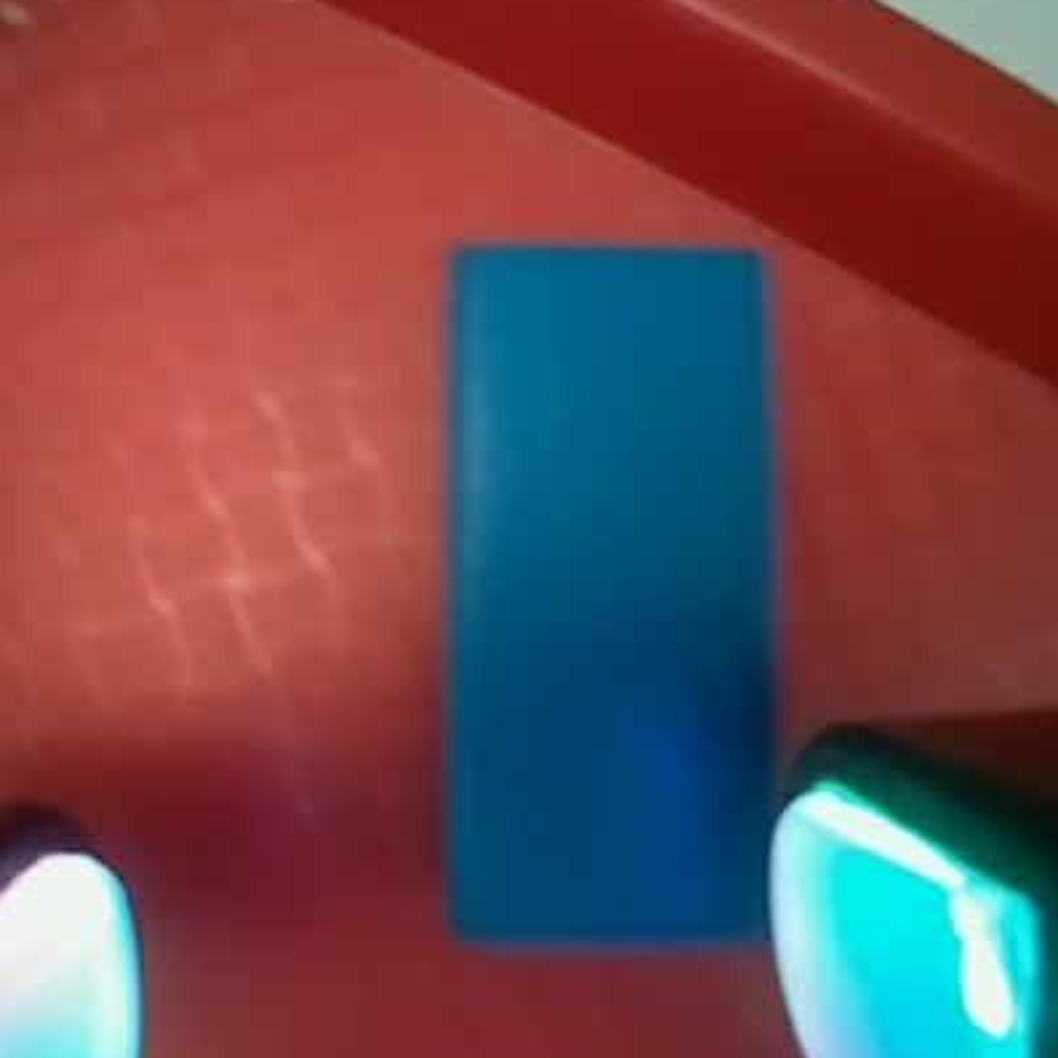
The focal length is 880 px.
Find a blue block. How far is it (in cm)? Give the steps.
Location: (608, 667)
Edges: (611, 251), (611, 942)
Size in pixels = 942 - 251 = 691 px
Real size ~ 6.0 cm
Distance from the camera = focal length * real size / size in pixels = 880 * 6.0 / 691 = 7.6 cm
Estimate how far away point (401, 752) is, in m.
0.091
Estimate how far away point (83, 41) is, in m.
0.094
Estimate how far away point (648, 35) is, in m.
0.082
